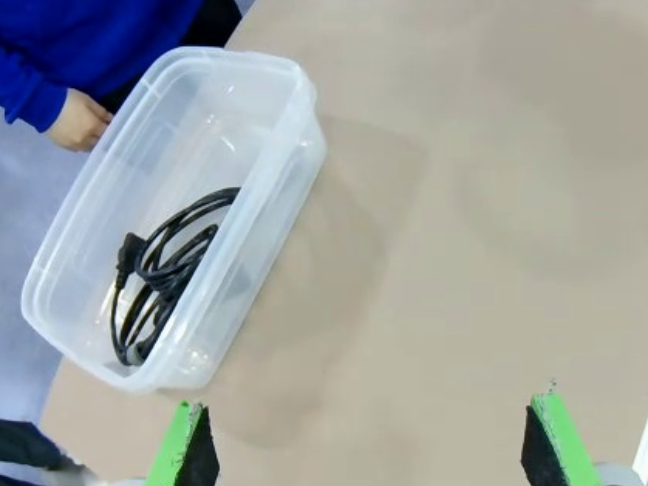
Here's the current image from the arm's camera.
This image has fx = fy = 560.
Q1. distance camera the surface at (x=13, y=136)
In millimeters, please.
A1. 2442 millimeters

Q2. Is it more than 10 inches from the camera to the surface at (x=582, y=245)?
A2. yes

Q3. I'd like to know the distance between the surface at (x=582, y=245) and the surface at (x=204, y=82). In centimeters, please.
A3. 42.5 centimeters

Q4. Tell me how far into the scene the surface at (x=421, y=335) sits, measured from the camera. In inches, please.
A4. 18.9 inches

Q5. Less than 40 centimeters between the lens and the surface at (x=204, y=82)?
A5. no

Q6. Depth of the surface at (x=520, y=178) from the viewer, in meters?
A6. 0.505 meters

